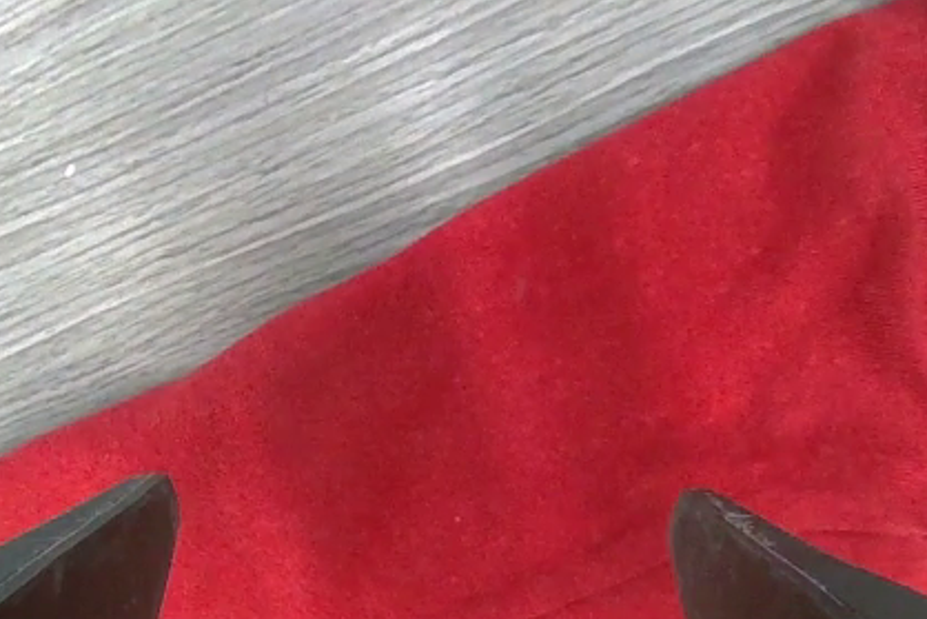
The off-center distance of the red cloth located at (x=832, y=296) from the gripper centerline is 0.082 m to the right.
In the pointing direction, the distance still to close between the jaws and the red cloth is 0.045 m.
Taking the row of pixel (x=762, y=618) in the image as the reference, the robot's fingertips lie above it.
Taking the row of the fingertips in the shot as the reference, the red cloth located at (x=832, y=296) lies above it.
